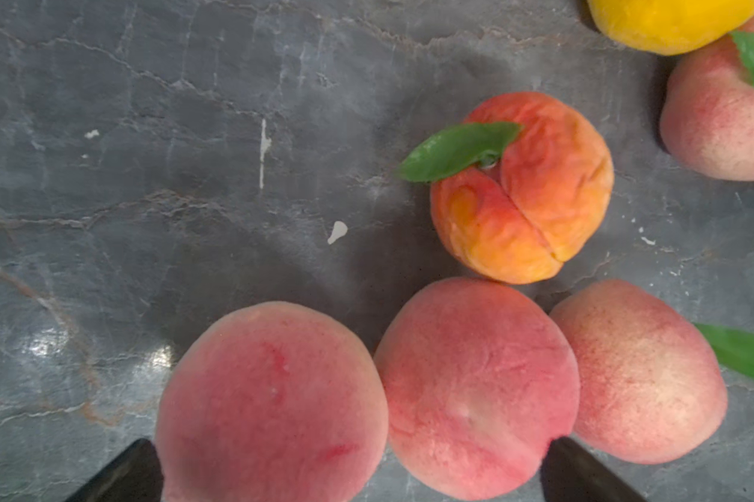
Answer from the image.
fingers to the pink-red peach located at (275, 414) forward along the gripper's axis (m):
0.011
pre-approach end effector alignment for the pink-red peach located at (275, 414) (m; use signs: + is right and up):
(-0.019, +0.000)
